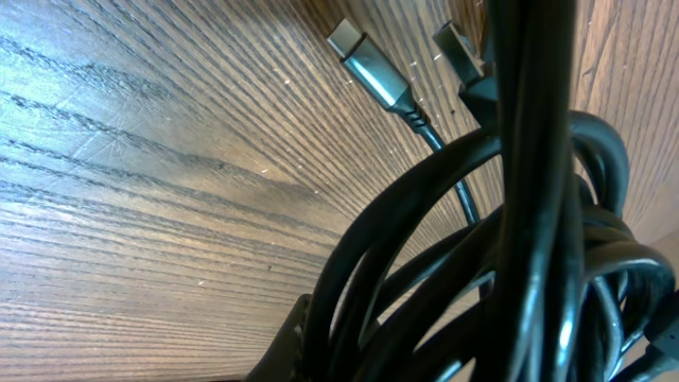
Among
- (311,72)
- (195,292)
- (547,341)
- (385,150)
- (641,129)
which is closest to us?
(547,341)

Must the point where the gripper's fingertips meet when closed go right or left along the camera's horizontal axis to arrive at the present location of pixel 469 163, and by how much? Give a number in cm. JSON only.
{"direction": "right", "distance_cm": 2.9}

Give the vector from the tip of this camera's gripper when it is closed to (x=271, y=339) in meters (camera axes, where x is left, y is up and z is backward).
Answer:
(0.057, -0.090, -0.193)

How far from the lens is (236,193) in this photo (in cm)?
14.9

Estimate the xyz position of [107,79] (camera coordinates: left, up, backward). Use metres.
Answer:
(0.066, 0.032, -0.096)

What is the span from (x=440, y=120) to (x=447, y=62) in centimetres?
3.2

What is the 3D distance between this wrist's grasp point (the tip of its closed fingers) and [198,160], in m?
0.077

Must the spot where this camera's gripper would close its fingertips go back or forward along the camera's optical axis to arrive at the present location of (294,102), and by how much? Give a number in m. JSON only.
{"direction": "forward", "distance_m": 0.031}

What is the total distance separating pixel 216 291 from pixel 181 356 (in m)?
0.084

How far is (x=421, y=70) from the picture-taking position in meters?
0.139

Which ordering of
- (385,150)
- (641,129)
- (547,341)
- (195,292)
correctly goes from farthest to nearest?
(641,129), (195,292), (385,150), (547,341)

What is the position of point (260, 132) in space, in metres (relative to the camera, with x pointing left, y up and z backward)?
(0.030, 0.022, -0.130)

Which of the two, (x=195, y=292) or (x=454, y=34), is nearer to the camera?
(x=454, y=34)

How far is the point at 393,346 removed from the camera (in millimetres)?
66

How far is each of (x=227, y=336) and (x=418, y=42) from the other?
0.231m

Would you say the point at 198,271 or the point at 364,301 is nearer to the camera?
the point at 364,301

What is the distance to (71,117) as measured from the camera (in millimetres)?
100

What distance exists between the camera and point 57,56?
0.289ft

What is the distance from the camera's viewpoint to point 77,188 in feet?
0.386

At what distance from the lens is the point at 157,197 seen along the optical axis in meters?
0.134

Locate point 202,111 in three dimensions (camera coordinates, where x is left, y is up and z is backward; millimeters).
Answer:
(46, 27, -115)

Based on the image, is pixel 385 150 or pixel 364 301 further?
pixel 385 150

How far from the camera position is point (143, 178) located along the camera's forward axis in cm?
12.5

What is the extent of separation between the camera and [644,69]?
207 millimetres

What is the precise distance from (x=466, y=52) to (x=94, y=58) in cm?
12.3

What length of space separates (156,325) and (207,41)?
0.571 ft

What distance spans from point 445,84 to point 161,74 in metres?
0.110
